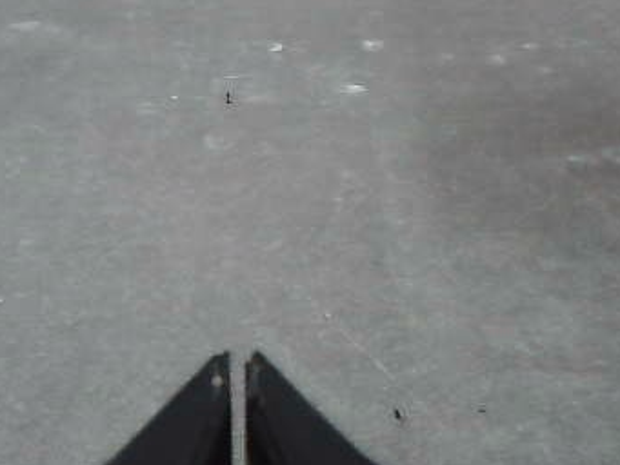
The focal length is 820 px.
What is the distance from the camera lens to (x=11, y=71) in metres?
0.512

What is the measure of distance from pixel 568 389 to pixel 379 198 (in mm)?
131

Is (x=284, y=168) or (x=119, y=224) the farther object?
(x=284, y=168)

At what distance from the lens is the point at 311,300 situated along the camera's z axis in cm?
32.1

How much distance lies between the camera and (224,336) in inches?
11.94

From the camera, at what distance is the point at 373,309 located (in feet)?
1.042

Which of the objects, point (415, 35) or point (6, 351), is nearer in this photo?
point (6, 351)

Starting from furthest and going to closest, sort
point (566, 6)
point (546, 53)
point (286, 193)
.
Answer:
point (566, 6) → point (546, 53) → point (286, 193)

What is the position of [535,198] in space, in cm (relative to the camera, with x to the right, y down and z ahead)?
(10.1, -1.5, 38.5)

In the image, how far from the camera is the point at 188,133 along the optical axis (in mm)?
438

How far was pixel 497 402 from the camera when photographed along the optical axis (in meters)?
0.280

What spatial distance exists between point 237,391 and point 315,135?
0.332m

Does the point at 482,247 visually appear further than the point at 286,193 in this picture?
No

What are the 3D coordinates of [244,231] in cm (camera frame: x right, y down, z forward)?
(-2.9, 0.0, 36.1)

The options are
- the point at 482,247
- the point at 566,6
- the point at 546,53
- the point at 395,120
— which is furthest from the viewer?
the point at 566,6

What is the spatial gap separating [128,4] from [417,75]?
0.247 metres

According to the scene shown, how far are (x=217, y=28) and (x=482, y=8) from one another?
190mm

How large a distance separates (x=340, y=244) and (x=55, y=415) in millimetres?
140

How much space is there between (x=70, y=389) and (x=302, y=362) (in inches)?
3.20

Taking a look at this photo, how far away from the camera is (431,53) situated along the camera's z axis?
53.1 cm

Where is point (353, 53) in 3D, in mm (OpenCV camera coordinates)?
(28, -115, 532)

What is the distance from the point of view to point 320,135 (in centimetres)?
43.8

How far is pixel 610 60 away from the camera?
0.519 m
